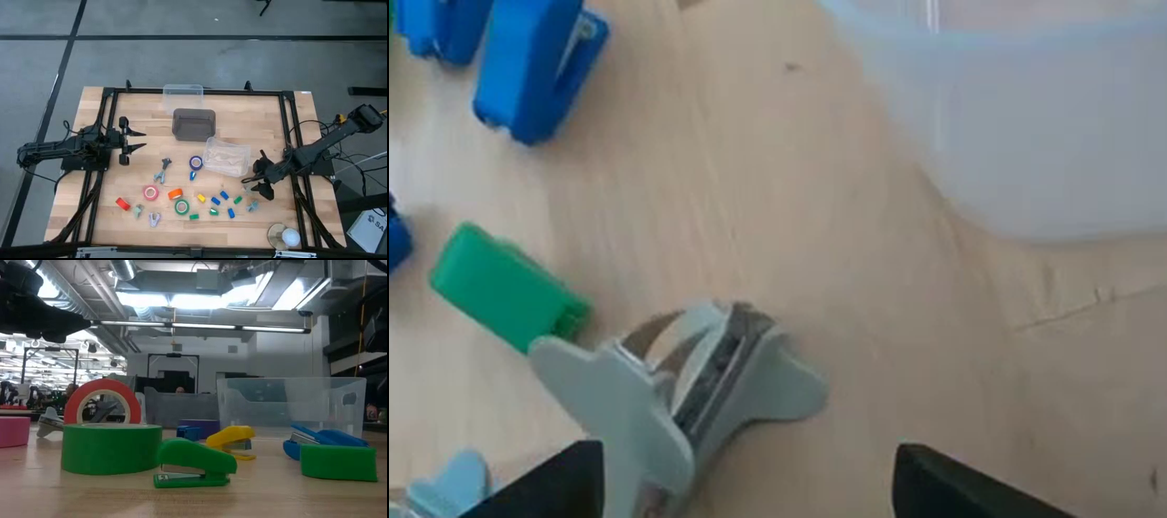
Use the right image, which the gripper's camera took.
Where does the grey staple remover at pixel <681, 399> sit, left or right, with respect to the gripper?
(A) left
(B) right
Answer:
A
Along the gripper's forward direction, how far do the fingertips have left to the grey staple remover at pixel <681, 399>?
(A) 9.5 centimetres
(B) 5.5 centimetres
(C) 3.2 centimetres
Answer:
C
